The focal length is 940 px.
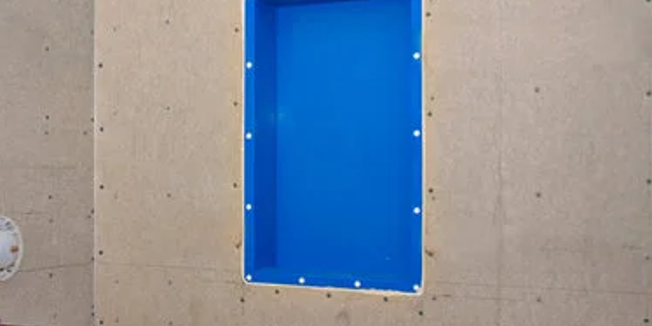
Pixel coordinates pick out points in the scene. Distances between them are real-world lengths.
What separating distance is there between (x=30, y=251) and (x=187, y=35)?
0.63 meters

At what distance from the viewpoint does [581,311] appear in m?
1.92

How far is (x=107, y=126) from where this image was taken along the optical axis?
7.48ft

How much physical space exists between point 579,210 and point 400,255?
1.28ft

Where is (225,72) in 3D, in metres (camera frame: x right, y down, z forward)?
(-0.23, -0.21, 2.19)

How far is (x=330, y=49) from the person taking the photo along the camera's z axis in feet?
7.17

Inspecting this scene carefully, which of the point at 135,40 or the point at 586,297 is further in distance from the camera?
the point at 135,40

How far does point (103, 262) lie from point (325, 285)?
56 centimetres

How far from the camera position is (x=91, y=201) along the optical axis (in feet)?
7.44

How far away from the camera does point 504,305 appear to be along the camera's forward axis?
77.7 inches

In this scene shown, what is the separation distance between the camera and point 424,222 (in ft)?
6.65

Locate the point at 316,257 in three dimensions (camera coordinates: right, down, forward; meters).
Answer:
(-0.02, 0.22, 2.20)

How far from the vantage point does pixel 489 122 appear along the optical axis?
1.98 meters

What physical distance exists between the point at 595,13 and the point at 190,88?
2.95 ft

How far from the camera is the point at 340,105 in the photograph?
7.10 ft

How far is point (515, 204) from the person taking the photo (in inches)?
77.4

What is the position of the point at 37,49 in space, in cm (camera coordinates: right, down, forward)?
(-66, -26, 210)

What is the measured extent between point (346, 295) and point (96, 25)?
35.3 inches

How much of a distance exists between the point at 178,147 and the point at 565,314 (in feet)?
3.06
